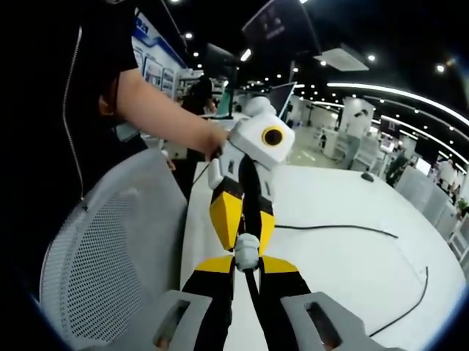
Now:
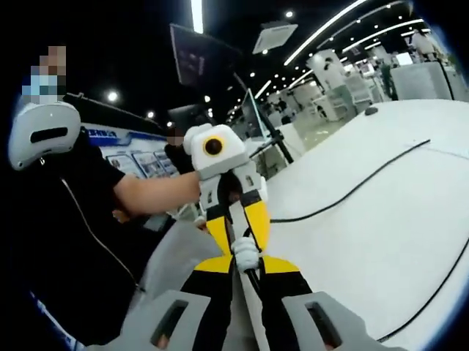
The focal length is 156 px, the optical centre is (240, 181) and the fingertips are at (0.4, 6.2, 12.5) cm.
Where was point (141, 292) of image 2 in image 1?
[82, 209]
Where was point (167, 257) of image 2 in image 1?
[123, 180]
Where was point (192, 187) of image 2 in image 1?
[197, 134]
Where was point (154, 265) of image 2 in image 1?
[109, 183]
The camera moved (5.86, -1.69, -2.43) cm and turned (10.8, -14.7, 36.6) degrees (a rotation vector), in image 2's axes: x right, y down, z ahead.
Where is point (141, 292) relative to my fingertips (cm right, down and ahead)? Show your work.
In image 1: (82, 209)
Lens distortion: too large to triangulate
Estimated depth: about 16.6 cm
Right of the camera: about -16.4 cm
Down from the camera: about 18.4 cm
From the fingertips = (right, down, depth) - fingertips = (-16.4, 18.4, 16.6) - (0.4, 6.2, 12.5) = (-16.8, 12.2, 4.1) cm
Between the fingers? no
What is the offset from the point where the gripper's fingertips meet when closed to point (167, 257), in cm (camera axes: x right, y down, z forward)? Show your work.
In image 1: (123, 180)
Lens distortion: significant, but it mostly cancels in the depth
Without the rotation = (123, 180) rotated by (-10.8, 14.7, -36.6) degrees = (198, 259)
Shift in x = 198 - 167 = 31 px
Pixels from centre = 198 - 240 = -42 px
Depth = (focal length * move right - pixels from centre * move ahead) / shift = (156 * 5.86 - (-42) * (-2.43)) / 31 = (914.16 - 102.06) / 31 = 812.1 / 31 = 26.2 cm
Right of the camera: about -14.8 cm
Down from the camera: about 15.5 cm
From the fingertips = (right, down, depth) - fingertips = (-14.8, 15.5, 26.2) - (0.4, 6.2, 12.5) = (-15.2, 9.3, 13.7) cm
Between the fingers? no
